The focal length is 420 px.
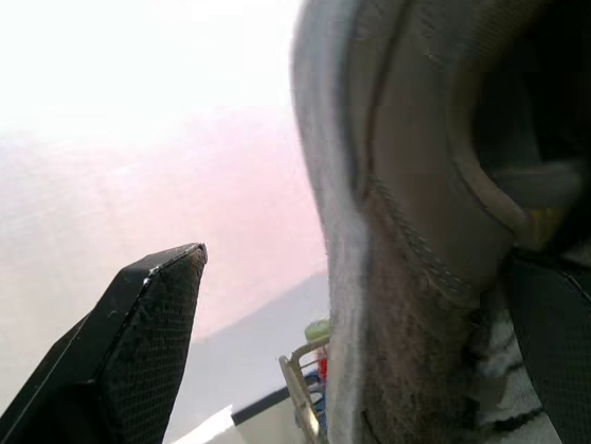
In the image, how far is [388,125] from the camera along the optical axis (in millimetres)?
73

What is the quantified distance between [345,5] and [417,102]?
0.020 m

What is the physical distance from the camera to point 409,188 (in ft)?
0.248

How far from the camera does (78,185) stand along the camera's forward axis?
64.2 cm

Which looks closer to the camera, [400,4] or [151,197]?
[400,4]

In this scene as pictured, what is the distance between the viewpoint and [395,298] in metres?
0.082

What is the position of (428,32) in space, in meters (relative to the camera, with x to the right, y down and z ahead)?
(0.022, -0.032, 0.069)

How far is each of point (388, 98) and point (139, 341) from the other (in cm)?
5.9

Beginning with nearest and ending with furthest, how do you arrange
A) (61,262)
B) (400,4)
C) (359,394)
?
1. (400,4)
2. (359,394)
3. (61,262)

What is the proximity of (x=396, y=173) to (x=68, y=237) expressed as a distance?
676mm

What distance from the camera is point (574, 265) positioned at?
75mm

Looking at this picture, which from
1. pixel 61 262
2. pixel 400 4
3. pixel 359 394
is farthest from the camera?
pixel 61 262

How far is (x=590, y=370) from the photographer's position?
0.219ft

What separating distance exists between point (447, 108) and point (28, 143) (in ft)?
2.266

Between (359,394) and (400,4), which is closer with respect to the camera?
(400,4)

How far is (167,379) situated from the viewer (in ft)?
0.260

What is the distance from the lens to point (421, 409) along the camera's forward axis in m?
0.091

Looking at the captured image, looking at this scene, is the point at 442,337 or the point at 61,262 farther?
the point at 61,262

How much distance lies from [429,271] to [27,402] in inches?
2.68

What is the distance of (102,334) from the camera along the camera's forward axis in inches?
2.59

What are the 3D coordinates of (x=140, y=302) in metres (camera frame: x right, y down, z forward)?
(-0.026, 0.014, 0.071)

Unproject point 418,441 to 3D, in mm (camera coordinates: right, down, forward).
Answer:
(29, 51, 96)
